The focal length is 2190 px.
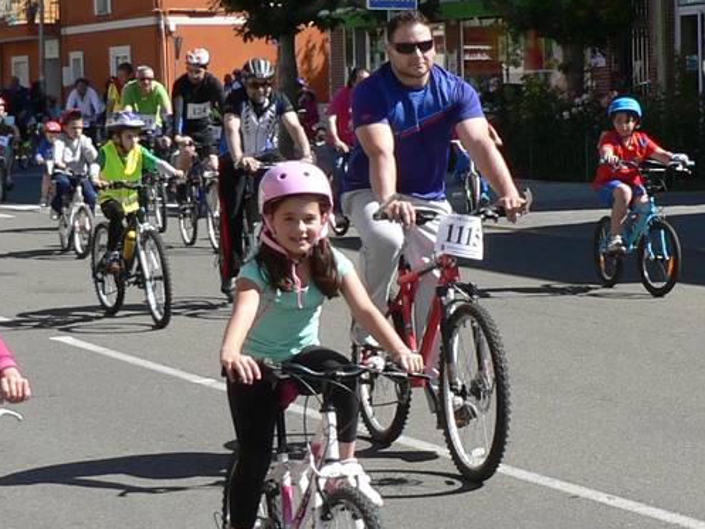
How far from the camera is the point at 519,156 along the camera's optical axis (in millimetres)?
33018

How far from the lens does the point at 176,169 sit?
1920 cm

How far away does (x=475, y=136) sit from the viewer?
9.18 metres

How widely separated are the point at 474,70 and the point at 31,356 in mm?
26253

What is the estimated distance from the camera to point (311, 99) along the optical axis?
82.7ft

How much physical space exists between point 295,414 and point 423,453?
1111 mm

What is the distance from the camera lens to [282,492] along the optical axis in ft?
20.5

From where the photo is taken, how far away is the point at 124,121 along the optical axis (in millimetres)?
17146

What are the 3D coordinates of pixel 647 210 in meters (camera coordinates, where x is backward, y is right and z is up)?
(-16.47, 2.23, 0.41)

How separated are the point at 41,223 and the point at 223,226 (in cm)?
1203

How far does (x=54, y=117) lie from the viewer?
49376 millimetres

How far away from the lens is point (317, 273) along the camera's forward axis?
6301mm

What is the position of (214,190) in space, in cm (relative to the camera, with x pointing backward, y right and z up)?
(-2102, -129, 69)

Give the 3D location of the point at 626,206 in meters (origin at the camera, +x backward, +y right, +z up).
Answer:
(-16.70, 2.09, 0.45)

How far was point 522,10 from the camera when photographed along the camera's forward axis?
32.7m

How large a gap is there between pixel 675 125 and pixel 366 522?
23.5m

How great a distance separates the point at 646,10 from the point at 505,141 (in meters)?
3.18
